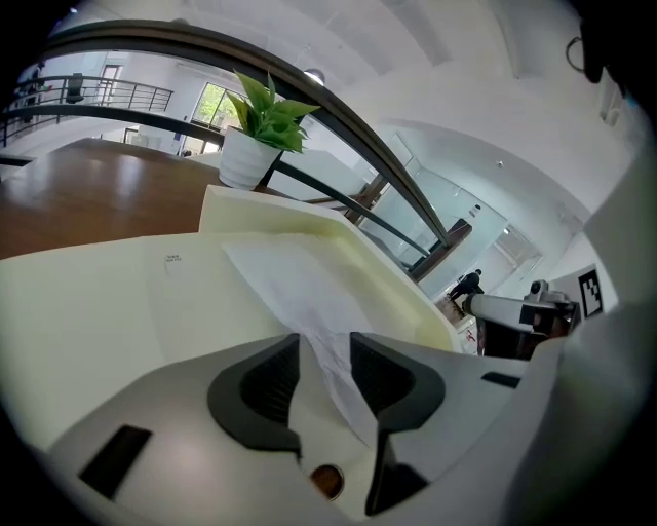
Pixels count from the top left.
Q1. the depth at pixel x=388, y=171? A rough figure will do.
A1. 19in

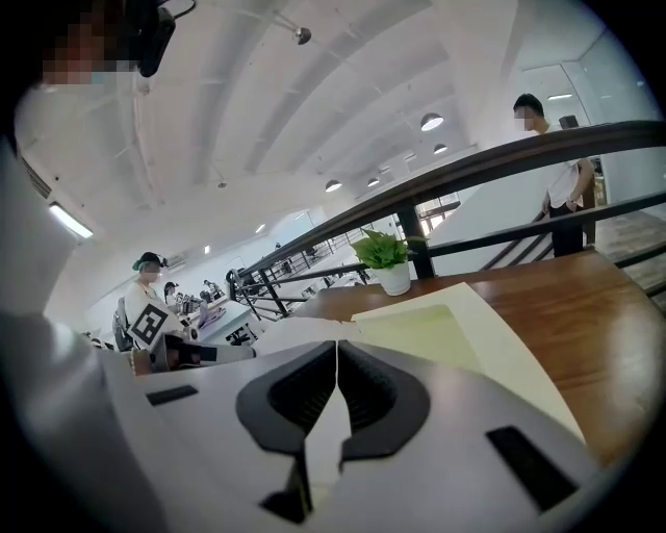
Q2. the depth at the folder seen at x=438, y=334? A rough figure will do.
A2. 9in

